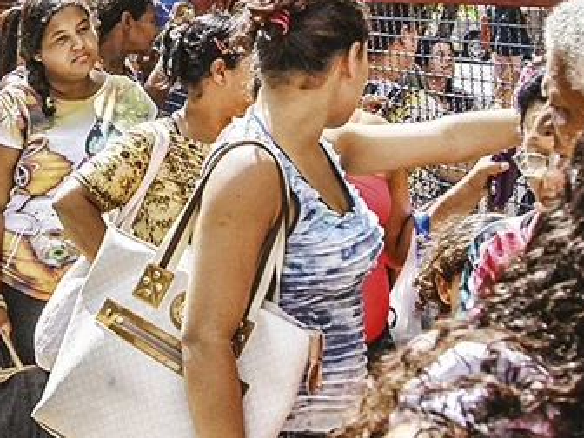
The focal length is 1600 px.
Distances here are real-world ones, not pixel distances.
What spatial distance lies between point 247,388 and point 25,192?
2.39 meters

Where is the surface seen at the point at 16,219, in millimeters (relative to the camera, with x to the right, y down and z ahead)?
(-927, 3, 5400)

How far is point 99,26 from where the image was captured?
21.1ft

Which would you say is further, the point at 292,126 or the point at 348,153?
the point at 348,153

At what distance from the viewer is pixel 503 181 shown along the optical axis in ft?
14.4

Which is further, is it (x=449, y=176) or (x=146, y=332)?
(x=449, y=176)

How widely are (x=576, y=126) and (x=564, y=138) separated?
0.04 m

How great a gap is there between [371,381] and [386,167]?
1.92 meters

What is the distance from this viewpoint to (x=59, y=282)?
16.3ft

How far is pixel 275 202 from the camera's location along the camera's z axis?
3186 mm

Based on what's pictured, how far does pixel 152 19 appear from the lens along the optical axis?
21.6ft

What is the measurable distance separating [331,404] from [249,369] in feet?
1.00

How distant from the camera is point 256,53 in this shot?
341 centimetres

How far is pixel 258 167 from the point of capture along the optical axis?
3179 mm

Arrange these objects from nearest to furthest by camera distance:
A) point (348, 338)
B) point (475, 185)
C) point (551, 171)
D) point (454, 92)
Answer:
point (551, 171) → point (348, 338) → point (475, 185) → point (454, 92)

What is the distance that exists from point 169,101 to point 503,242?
11.4ft

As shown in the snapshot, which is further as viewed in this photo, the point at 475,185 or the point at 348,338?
the point at 475,185

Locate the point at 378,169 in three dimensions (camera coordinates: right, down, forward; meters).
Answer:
(0.21, -0.12, 3.97)

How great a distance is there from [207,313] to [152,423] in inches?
12.1

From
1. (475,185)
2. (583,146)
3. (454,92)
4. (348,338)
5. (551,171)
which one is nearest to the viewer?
(583,146)

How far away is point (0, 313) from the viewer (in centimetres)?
523

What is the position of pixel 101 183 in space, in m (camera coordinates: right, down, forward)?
(-0.52, -0.10, 4.40)

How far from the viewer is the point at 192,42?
175 inches
